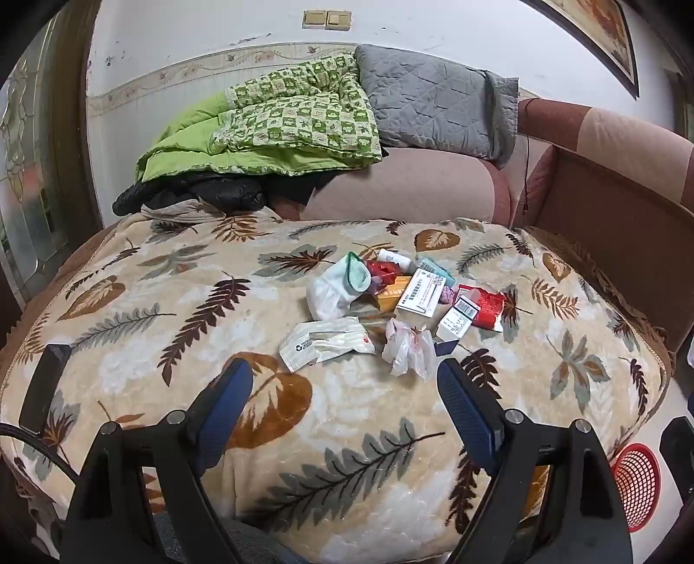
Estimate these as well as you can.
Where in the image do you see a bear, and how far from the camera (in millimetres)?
No bear in this image.

how far away is the leaf-patterned beige blanket seen at (174, 304) from the camera in this shot
347 mm.

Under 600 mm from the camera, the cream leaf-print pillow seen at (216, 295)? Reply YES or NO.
No cream leaf-print pillow in view.

